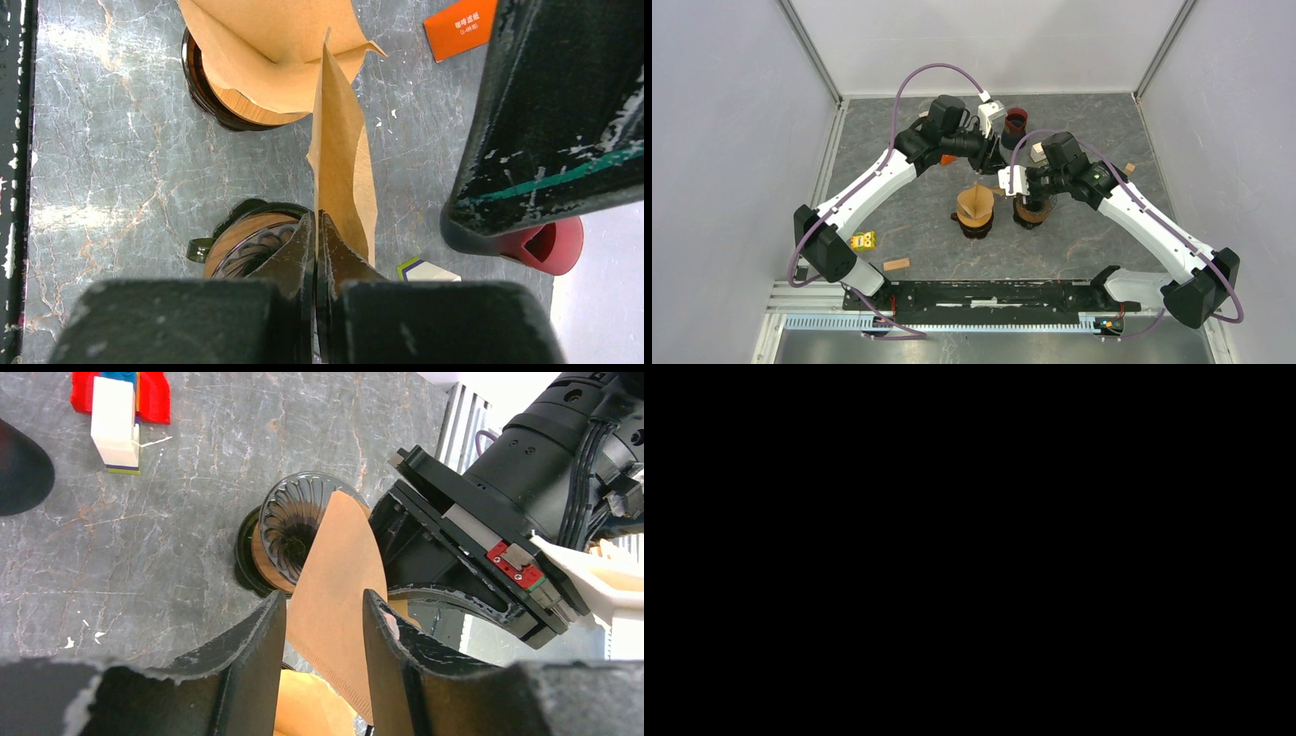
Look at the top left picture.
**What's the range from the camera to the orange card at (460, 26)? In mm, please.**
about 361mm

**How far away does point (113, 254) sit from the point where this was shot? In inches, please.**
about 12in

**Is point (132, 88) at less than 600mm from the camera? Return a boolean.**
true

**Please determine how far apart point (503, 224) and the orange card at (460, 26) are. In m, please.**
about 0.35m

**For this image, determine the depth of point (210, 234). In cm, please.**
about 33cm

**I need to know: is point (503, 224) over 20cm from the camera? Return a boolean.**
false

